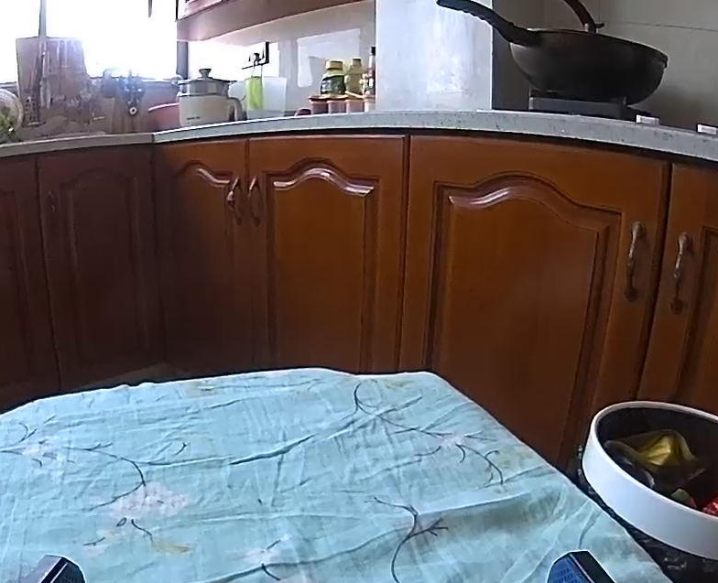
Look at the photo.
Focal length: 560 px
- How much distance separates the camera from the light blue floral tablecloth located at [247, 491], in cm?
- ~36.3 cm
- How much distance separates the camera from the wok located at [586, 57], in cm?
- ~90.3 cm
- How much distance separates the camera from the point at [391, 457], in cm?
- ~41.7 cm
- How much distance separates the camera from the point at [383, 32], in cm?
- ~135.3 cm
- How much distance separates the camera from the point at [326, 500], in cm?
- ~35.7 cm
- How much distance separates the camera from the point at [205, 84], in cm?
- ~172.5 cm
